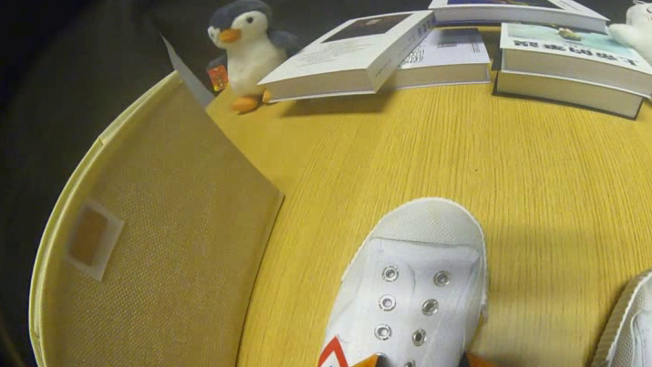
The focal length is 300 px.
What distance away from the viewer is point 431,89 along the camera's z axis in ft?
1.114

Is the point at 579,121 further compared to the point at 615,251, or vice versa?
the point at 579,121

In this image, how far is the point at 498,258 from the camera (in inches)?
6.94

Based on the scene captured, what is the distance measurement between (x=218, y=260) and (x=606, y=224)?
305 millimetres

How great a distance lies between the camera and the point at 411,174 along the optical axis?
0.261m

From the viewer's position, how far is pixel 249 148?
1.389 ft

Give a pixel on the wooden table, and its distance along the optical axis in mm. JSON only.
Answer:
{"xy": [559, 179], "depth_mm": 192}

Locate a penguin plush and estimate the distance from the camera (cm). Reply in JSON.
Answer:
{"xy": [244, 51], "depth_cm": 42.6}

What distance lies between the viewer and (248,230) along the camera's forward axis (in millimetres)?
258

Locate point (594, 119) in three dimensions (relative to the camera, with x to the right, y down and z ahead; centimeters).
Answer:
(26.0, -9.9, 21.4)

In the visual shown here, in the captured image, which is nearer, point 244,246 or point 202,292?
point 202,292

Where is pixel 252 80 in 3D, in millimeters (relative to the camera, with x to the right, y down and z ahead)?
(-133, -196, 463)

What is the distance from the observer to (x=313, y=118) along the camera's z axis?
1.305 feet

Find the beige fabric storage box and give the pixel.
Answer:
[148, 269]

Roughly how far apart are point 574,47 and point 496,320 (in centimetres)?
32.3

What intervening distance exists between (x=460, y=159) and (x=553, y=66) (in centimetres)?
15.5

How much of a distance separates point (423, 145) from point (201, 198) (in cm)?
20.5

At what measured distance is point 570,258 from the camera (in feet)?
0.489

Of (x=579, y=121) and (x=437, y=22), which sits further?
(x=437, y=22)

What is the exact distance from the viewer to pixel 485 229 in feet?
0.641
